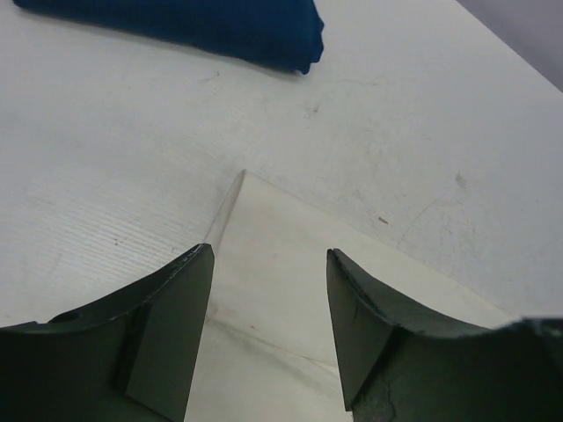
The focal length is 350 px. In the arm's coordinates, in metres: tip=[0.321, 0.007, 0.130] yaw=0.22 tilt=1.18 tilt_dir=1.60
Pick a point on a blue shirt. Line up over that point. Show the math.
Blue shirt: at (221, 26)
Where the gripper would land: (207, 274)
Gap right in the picture ≈ -0.008 m, ignoring height (the point only appears right of the landing spot because of the viewpoint)
Gap up in the picture ≈ 0.187 m
Picture right, in the arm's axes = (cos(yaw), sin(yaw)) = (cos(0.22), sin(0.22)) = (0.976, 0.218)
Picture up, in the arm's axes = (-sin(yaw), cos(yaw)) = (-0.218, 0.976)
Move = gap right × picture right + gap up × picture up = -0.008 × (0.976, 0.218) + 0.187 × (-0.218, 0.976) = (-0.049, 0.181) m
Goal = tip + move = (0.321, 0.007) + (-0.049, 0.181) = (0.272, 0.188) m
Length of the move = √((-0.049)² + 0.181²) = 0.188 m
Lined up before moving (within 0.02 m)? 0.188 ≥ 0.02, so no
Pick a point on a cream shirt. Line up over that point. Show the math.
Cream shirt: at (281, 221)
Where the gripper would land: (207, 274)
Gap right in the picture ≈ 0.060 m
Gap up in the picture ≈ 0.046 m
Picture right, in the arm's axes = (cos(yaw), sin(yaw)) = (cos(0.22), sin(0.22)) = (0.976, 0.218)
Picture up, in the arm's axes = (-sin(yaw), cos(yaw)) = (-0.218, 0.976)
Move = gap right × picture right + gap up × picture up = 0.060 × (0.976, 0.218) + 0.046 × (-0.218, 0.976) = (0.049, 0.058) m
Goal = tip + move = (0.321, 0.007) + (0.049, 0.058) = (0.370, 0.065) m
Length of the move = √(0.049² + 0.058²) = 0.076 m
Lined up before moving (within 0.02 m)? 0.076 ≥ 0.02, so no
